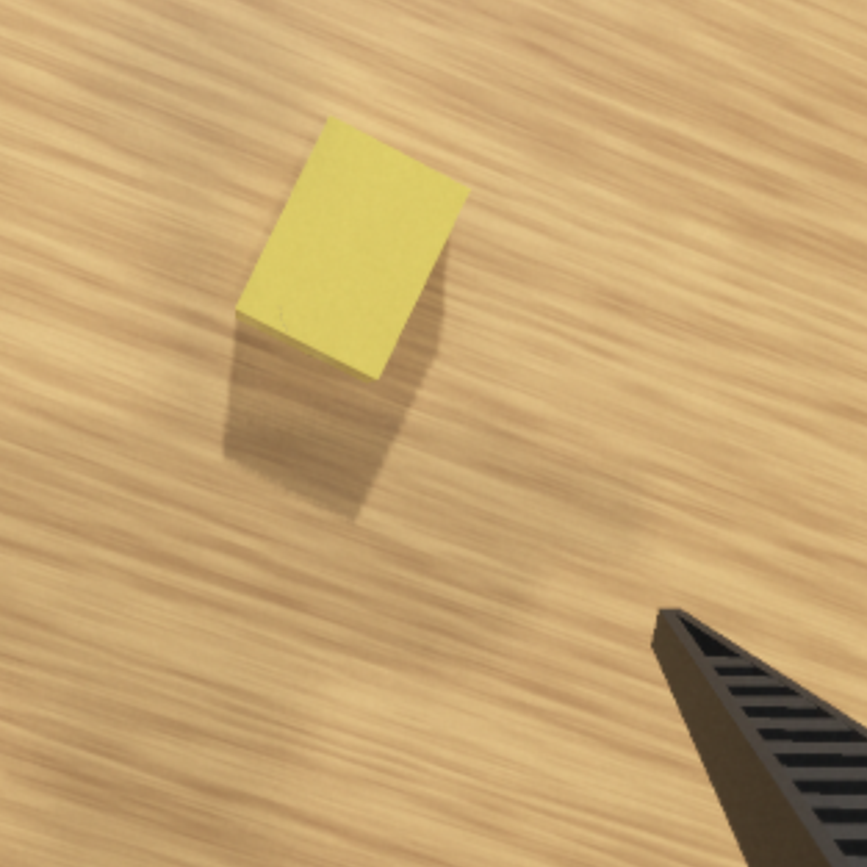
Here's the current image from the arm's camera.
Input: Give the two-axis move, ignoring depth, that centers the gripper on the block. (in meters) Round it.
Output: right 0.01, then up 0.04
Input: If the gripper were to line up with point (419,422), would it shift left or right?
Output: right
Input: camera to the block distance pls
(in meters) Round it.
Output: 0.19
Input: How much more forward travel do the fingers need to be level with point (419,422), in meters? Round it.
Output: 0.08
